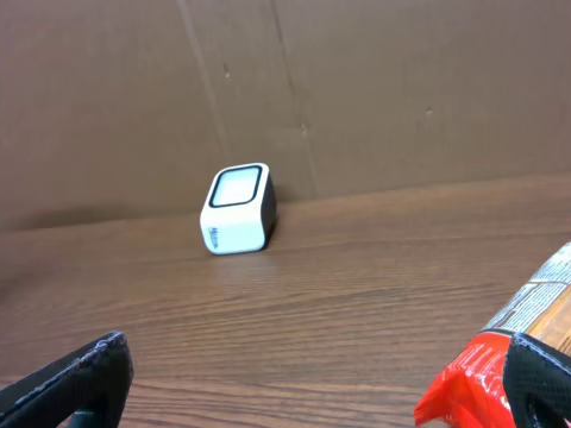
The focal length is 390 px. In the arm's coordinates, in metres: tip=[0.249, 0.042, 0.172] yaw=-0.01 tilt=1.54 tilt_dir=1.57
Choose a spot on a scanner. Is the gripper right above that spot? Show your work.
Scanner: at (238, 211)
Where the gripper would land: below the image
Offset right in the image ≈ -0.136 m
Offset up in the image ≈ 0.398 m
Image right, in the arm's axes = (cos(yaw), sin(yaw)) = (cos(-0.01), sin(-0.01)) = (1.000, -0.010)
Image up, in the arm's axes = (-sin(yaw), cos(yaw)) = (0.010, 1.000)
Move = offset right · image right + offset up · image up = -0.136 · (1.000, -0.010) + 0.398 · (0.010, 1.000) = (-0.132, 0.399) m
New position = tip + move = (0.249, 0.042) + (-0.132, 0.399) = (0.117, 0.441) m
Length of the move = √((-0.132)² + 0.399²) = 0.420 m
Lined up (within 0.02 m)? 0.420 ≥ 0.02, so no
